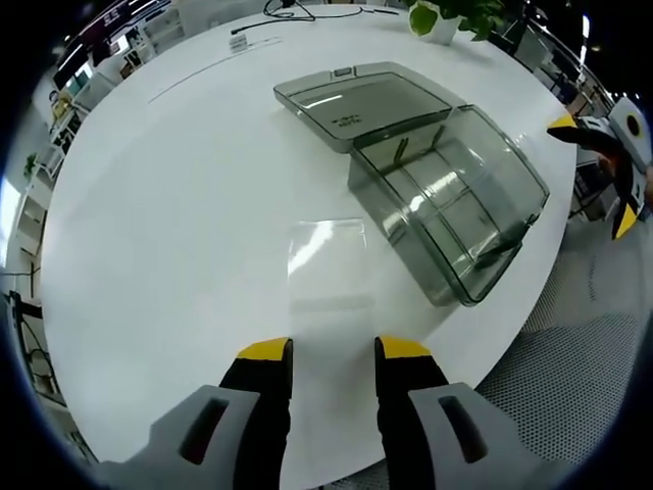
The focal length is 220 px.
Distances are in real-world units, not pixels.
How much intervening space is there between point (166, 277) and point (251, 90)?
23.6 cm

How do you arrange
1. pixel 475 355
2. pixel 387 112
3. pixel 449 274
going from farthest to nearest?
1. pixel 387 112
2. pixel 475 355
3. pixel 449 274

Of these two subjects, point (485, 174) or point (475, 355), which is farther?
point (485, 174)

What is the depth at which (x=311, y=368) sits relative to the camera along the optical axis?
12.0 centimetres

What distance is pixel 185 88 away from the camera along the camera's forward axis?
8.83 inches

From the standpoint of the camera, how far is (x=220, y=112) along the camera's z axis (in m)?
0.193

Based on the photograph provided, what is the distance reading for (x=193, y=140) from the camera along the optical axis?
17.9 centimetres

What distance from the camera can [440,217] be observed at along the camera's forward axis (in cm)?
15.6

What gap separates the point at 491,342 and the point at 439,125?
192 mm

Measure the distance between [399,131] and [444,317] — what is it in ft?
0.459

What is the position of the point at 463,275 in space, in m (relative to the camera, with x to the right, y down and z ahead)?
(0.101, 0.024, 0.141)

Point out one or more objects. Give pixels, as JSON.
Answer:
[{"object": "open clear plastic box", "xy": [449, 209]}]

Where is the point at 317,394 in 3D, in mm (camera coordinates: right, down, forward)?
(-9, 98, 114)

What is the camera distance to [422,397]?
0.053m

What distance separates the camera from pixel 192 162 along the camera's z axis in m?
0.168

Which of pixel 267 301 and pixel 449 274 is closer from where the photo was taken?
pixel 449 274

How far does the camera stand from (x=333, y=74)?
0.178m

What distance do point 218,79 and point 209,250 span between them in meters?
0.287
